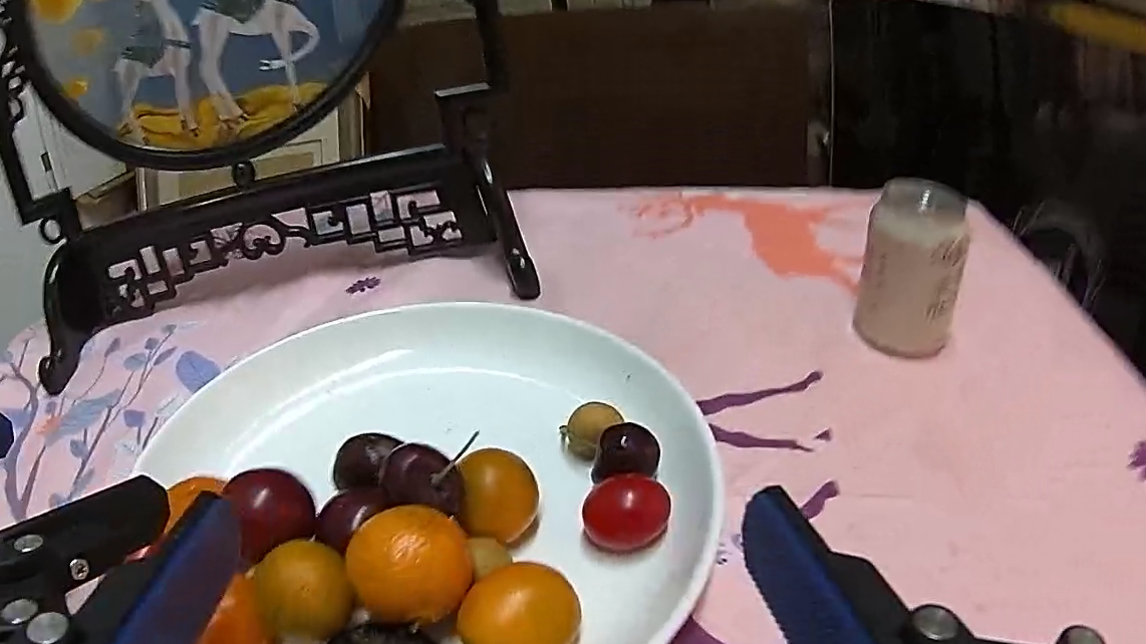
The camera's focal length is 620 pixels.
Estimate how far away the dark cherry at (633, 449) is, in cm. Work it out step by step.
True size: about 2.6 cm
Edges: (596, 453), (659, 447)
Size in the image = sqrt((659 - 596)^2 + (453 - 447)^2) = 63 px
Distance from the camera = focal length * true size / size in the image = 620 * 2.6 / 63 = 25.6 cm
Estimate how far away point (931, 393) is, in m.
0.272
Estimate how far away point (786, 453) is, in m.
0.258
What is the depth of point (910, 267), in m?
0.279
